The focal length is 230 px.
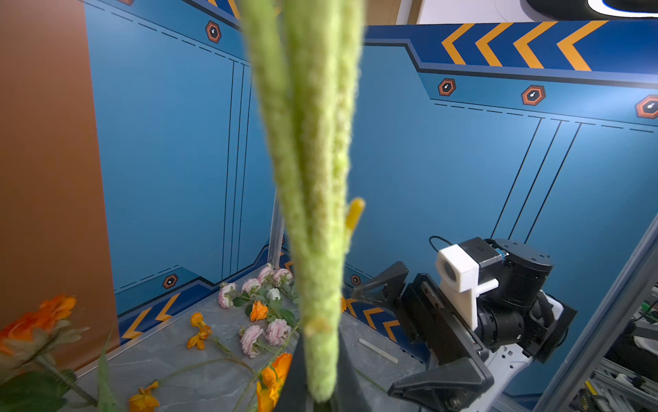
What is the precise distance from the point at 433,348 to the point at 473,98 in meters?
0.62

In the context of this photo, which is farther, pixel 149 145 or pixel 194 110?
pixel 194 110

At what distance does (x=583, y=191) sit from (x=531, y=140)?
15.6 cm

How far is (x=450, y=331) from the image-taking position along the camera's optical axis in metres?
0.24

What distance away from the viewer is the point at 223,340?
695 millimetres

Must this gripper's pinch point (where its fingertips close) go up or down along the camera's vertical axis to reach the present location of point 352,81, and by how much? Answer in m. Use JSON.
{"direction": "up", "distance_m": 0.075}

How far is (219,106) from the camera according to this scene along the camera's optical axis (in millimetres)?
684

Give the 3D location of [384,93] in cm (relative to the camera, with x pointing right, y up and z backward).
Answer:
(20.3, 32.3, -73.6)

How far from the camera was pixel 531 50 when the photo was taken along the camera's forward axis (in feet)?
1.79

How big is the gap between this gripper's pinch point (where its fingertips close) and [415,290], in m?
0.25

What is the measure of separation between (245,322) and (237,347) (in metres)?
0.09

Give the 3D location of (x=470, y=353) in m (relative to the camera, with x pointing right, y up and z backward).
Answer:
(0.140, -0.133, -0.216)

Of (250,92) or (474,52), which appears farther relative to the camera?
(250,92)

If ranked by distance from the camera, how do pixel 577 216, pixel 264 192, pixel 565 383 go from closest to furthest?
pixel 577 216, pixel 565 383, pixel 264 192

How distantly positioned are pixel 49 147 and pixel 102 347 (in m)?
0.50

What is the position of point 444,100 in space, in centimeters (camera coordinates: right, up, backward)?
(35.1, 26.9, -65.4)

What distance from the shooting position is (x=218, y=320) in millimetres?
751

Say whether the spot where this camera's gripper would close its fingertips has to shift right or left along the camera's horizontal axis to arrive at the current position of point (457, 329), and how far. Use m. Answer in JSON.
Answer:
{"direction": "right", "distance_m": 0.141}

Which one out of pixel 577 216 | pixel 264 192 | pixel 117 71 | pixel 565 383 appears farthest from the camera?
pixel 264 192

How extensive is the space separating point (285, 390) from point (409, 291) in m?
0.29

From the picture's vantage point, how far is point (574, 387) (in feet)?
1.95

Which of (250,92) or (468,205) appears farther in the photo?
(250,92)

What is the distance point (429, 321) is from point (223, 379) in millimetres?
583

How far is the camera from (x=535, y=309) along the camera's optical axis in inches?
11.70

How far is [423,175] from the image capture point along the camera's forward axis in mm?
718

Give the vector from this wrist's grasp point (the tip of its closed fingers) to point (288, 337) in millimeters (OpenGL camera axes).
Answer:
(-102, -350, -633)

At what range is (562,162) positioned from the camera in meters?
0.55
